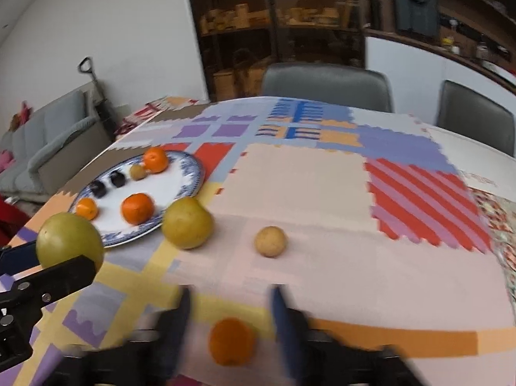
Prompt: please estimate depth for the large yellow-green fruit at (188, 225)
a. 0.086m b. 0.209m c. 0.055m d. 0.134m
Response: b.

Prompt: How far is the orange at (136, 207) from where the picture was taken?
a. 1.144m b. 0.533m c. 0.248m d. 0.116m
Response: c.

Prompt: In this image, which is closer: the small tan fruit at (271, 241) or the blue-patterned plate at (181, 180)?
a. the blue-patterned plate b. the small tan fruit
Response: b.

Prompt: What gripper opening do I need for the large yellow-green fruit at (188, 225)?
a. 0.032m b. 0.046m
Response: b.

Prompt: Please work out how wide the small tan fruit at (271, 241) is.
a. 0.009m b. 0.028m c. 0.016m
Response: b.

